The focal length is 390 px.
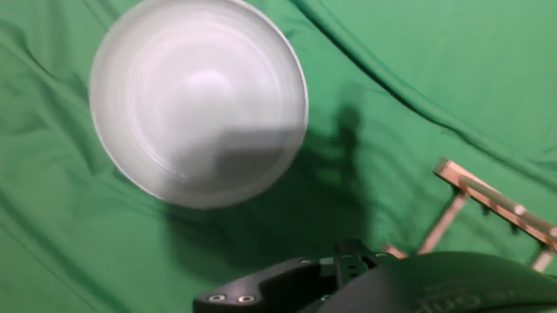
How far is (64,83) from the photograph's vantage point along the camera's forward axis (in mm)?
370

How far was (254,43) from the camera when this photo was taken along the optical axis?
0.38 metres

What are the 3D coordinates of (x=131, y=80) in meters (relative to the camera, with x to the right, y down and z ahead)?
(-0.143, -0.073, 0.371)

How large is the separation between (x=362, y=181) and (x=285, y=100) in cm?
12.2

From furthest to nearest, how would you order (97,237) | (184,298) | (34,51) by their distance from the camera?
(184,298), (97,237), (34,51)

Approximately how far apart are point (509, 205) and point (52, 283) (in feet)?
1.49

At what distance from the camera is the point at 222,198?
0.40m

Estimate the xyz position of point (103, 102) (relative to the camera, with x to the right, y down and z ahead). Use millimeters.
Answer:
(-166, -51, 363)

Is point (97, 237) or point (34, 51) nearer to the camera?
point (34, 51)

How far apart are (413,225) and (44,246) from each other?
395 mm

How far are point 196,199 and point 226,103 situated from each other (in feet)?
0.33

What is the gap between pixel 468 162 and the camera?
1.419 ft

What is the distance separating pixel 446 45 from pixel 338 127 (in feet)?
0.44

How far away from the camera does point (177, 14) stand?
359 mm

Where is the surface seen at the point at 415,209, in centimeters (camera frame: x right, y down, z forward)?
(14.7, 5.8, 44.0)

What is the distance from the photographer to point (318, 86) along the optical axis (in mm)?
399

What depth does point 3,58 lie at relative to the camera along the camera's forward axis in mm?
361

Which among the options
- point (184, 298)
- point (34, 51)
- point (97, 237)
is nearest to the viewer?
point (34, 51)

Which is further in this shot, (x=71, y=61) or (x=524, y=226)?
(x=524, y=226)

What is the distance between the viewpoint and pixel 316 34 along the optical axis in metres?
0.39

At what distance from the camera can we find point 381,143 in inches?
16.49

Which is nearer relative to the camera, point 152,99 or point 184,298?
point 152,99

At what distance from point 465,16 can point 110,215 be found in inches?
16.22
